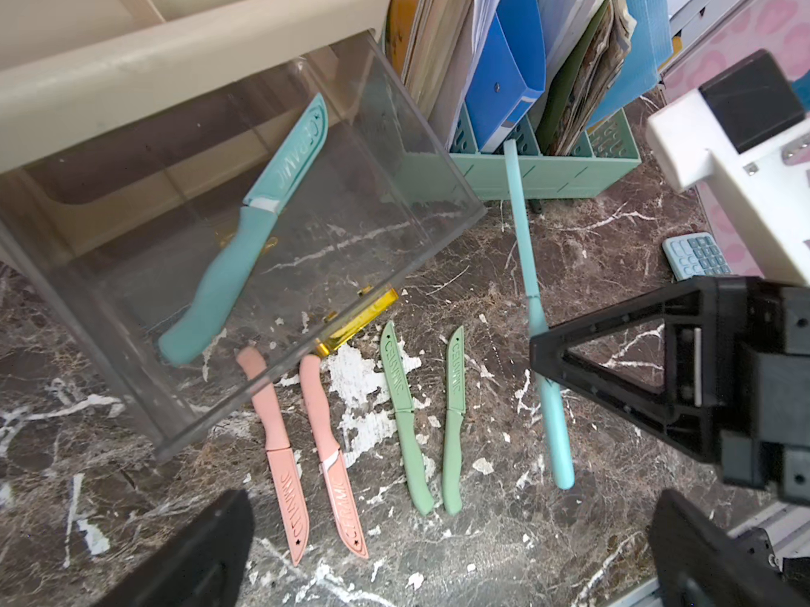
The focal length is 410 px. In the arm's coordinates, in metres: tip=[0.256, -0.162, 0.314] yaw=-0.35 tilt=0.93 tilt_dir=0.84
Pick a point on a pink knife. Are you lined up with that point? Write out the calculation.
Pink knife: pixel (283, 469)
Spot straight below the gripper: (295, 466)
Error right in the image ≈ -0.009 m
Error up in the image ≈ -0.002 m
Image right, in the arm's axes = (cos(yaw), sin(yaw)) = (cos(-0.35), sin(-0.35)) = (0.939, -0.343)
Image up, in the arm's axes = (-sin(yaw), cos(yaw)) = (0.343, 0.939)
Move = error right × image right + error up × image up = -0.009 × (0.939, -0.343) + (-0.002) × (0.343, 0.939) = (-0.009, 0.001) m
Target = tip + move = (0.256, -0.162) + (-0.009, 0.001) = (0.247, -0.161) m
Length of the move = √((-0.009)² + 0.001²) = 0.009 m
Lined up (within 0.02 m)? 0.009 < 0.02, so yes
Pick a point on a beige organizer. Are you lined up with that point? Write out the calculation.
Beige organizer: pixel (57, 28)
Spot straight below the gripper: (295, 466)
Error right in the image ≈ -0.133 m
Error up in the image ≈ 0.156 m
Image right, in the arm's axes = (cos(yaw), sin(yaw)) = (cos(-0.35), sin(-0.35)) = (0.939, -0.343)
Image up, in the arm's axes = (-sin(yaw), cos(yaw)) = (0.343, 0.939)
Move = error right × image right + error up × image up = -0.133 × (0.939, -0.343) + 0.156 × (0.343, 0.939) = (-0.071, 0.192) m
Target = tip + move = (0.256, -0.162) + (-0.071, 0.192) = (0.185, 0.030) m
Length of the move = √((-0.071)² + 0.192²) = 0.205 m
Lined up (within 0.02 m)? 0.205 ≥ 0.02, so no
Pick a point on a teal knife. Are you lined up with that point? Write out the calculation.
Teal knife: pixel (182, 344)
Spot straight below the gripper: (295, 466)
Error right in the image ≈ -0.077 m
Error up in the image ≈ 0.057 m
Image right, in the arm's axes = (cos(yaw), sin(yaw)) = (cos(-0.35), sin(-0.35)) = (0.939, -0.343)
Image up, in the arm's axes = (-sin(yaw), cos(yaw)) = (0.343, 0.939)
Move = error right × image right + error up × image up = -0.077 × (0.939, -0.343) + 0.057 × (0.343, 0.939) = (-0.053, 0.080) m
Target = tip + move = (0.256, -0.162) + (-0.053, 0.080) = (0.203, -0.082) m
Length of the move = √((-0.053)² + 0.080²) = 0.096 m
Lined up (within 0.02 m)? 0.096 ≥ 0.02, so no
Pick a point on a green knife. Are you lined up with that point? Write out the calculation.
Green knife: pixel (392, 361)
Spot straight below the gripper: (295, 466)
Error right in the image ≈ 0.080 m
Error up in the image ≈ 0.088 m
Image right, in the arm's axes = (cos(yaw), sin(yaw)) = (cos(-0.35), sin(-0.35)) = (0.939, -0.343)
Image up, in the arm's axes = (-sin(yaw), cos(yaw)) = (0.343, 0.939)
Move = error right × image right + error up × image up = 0.080 × (0.939, -0.343) + 0.088 × (0.343, 0.939) = (0.105, 0.055) m
Target = tip + move = (0.256, -0.162) + (0.105, 0.055) = (0.361, -0.107) m
Length of the move = √(0.105² + 0.055²) = 0.119 m
Lined up (within 0.02 m)? 0.119 ≥ 0.02, so no
